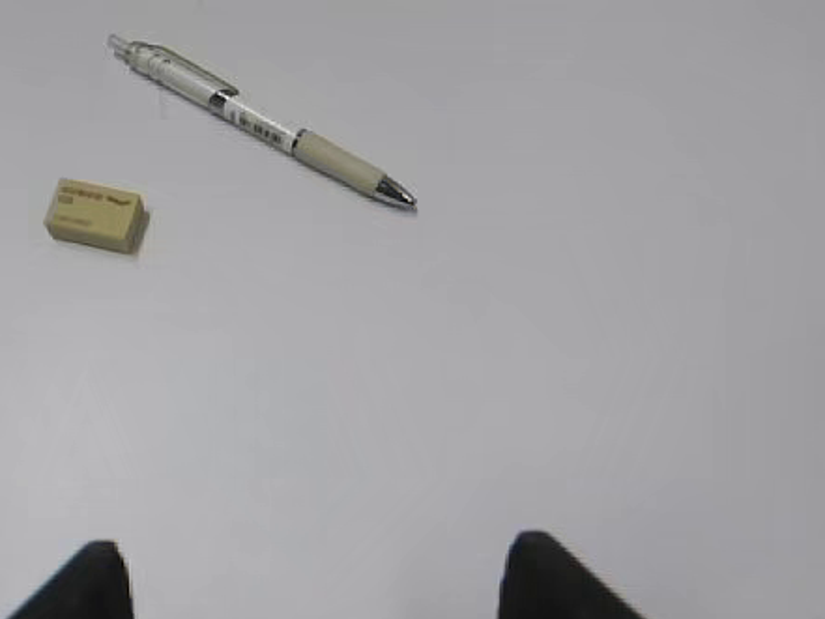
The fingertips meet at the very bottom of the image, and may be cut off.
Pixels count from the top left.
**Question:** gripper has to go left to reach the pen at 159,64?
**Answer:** yes

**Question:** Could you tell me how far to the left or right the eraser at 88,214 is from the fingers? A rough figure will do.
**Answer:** left by 84 mm

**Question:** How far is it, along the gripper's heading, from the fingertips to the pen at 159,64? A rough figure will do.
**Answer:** 306 mm

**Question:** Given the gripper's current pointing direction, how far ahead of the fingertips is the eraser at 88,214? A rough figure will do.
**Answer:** 252 mm

